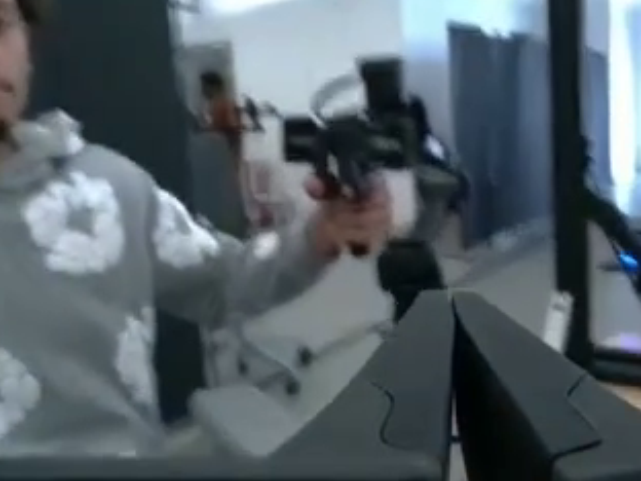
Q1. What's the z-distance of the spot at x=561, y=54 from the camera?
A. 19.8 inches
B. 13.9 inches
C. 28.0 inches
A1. C

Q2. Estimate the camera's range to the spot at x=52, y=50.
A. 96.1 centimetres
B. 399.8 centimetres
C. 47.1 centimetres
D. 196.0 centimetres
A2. D

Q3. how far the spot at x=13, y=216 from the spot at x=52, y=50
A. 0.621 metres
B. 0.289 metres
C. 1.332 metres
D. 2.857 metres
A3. C

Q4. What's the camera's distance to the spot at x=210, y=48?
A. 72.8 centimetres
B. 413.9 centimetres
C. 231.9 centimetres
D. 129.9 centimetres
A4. B

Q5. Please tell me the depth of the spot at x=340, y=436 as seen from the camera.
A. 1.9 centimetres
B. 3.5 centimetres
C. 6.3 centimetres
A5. C

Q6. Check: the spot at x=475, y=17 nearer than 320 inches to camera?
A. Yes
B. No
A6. A

